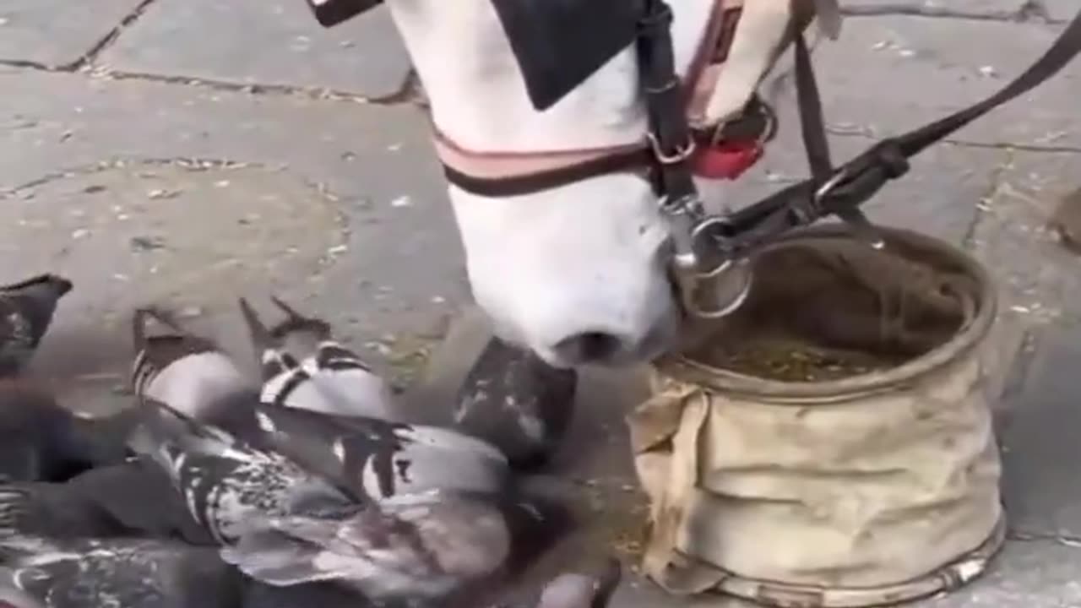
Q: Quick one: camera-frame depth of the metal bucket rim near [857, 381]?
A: Approx. 2.24 metres.
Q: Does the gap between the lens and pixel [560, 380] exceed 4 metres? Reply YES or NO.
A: NO.
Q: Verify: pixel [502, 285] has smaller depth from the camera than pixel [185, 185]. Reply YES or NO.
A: YES.
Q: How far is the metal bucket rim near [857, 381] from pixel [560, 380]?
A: Approx. 0.38 metres.
